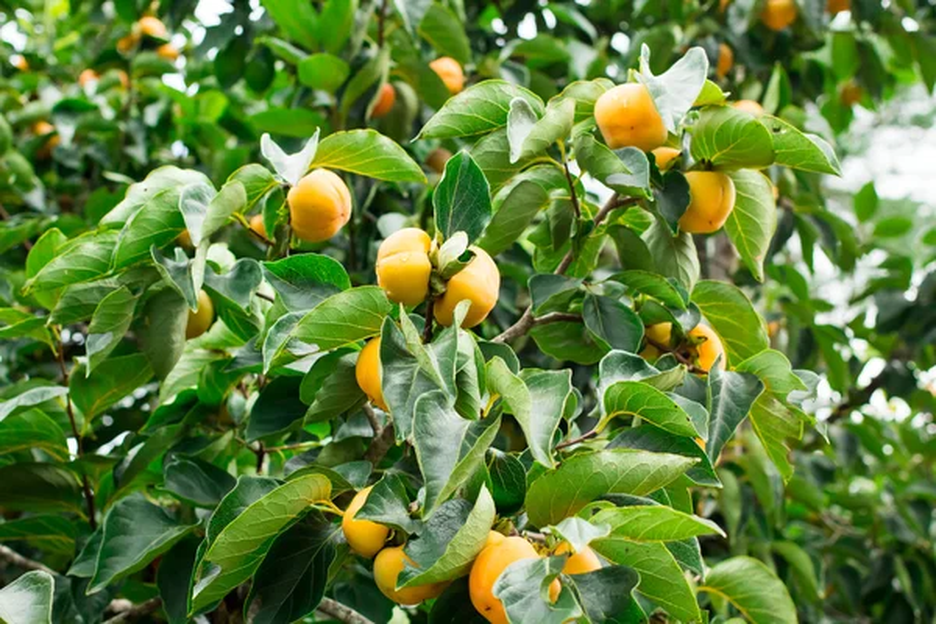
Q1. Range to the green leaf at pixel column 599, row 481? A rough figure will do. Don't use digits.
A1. One hundred twelve centimetres.

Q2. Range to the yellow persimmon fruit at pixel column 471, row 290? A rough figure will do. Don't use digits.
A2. One hundred seventeen centimetres.

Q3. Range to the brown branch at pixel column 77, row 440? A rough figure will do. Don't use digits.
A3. One hundred fifty-two centimetres.

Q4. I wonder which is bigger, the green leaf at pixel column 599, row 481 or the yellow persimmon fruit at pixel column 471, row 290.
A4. The green leaf.

